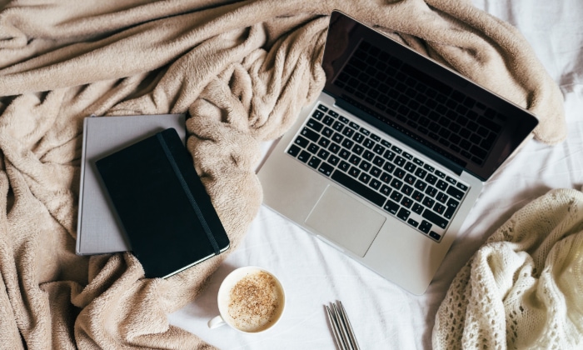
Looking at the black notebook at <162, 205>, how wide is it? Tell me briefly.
Measured across, the black notebook at <162, 205> comes to 13.2 cm.
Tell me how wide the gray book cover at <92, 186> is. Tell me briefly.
The gray book cover at <92, 186> is roughly 15.7 cm across.
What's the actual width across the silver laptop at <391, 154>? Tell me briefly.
Side to side, the width of the silver laptop at <391, 154> is about 32.5 cm.
